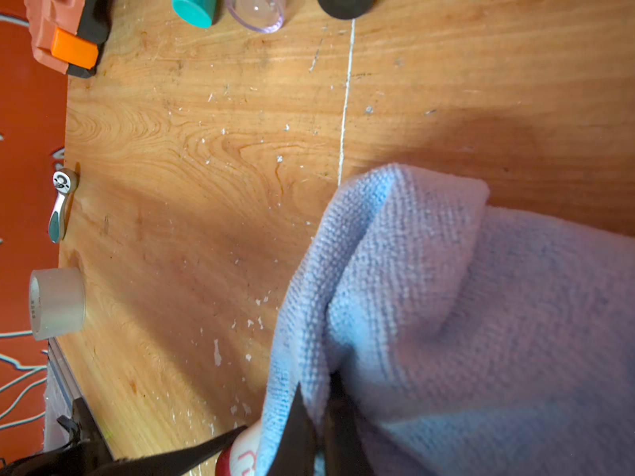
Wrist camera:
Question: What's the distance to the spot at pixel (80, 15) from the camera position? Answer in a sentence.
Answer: The spot at pixel (80, 15) sits 11.8 inches from the camera.

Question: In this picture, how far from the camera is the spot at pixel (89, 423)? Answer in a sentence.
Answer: The distance from the camera to the spot at pixel (89, 423) comes out to 15.4 inches.

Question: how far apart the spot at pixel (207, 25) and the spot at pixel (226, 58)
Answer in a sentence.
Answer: Between the spot at pixel (207, 25) and the spot at pixel (226, 58), the distance is 1.2 inches.

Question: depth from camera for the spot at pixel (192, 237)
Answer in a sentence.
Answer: Measured from the camera, the spot at pixel (192, 237) is 9.1 inches away.

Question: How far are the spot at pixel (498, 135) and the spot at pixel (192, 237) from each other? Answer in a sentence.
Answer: The actual distance between the spot at pixel (498, 135) and the spot at pixel (192, 237) is close to 8.8 inches.

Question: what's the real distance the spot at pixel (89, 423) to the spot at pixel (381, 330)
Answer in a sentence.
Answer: The distance of the spot at pixel (89, 423) from the spot at pixel (381, 330) is about 20.6 inches.

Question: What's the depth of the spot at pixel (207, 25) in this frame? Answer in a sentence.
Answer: In this image, the depth of the spot at pixel (207, 25) is roughly 7.9 inches.

